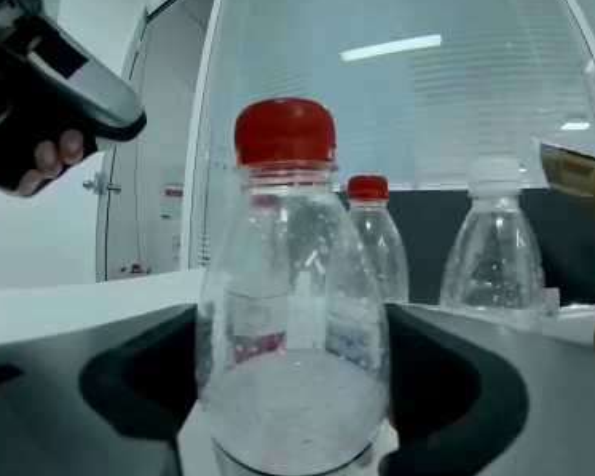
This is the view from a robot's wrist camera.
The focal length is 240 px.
- nearer item, point (412,318) vs point (125,246): point (412,318)
- point (201,200) minus point (410,18) depth (mm): 375
- point (192,35) camera depth (mm): 1767
